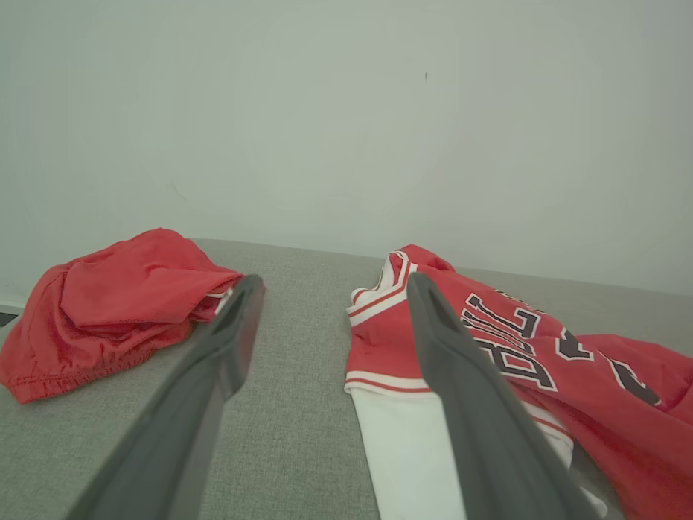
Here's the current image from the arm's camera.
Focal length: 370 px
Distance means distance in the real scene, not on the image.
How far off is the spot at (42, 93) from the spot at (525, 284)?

0.807 meters

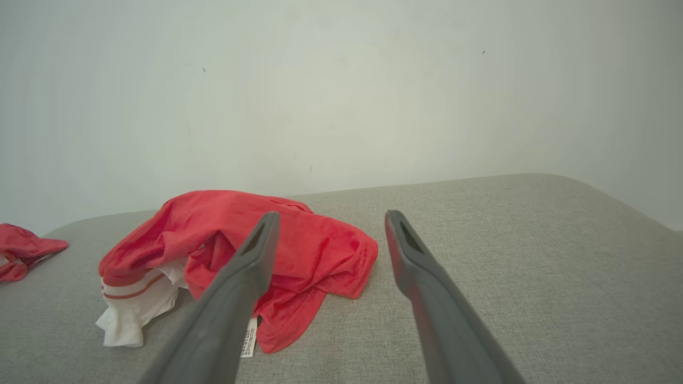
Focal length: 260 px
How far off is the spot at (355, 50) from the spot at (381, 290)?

0.471 meters

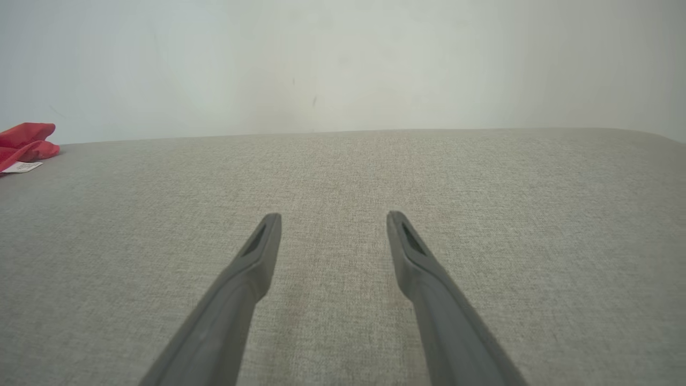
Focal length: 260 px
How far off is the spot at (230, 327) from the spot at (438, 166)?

0.206 meters

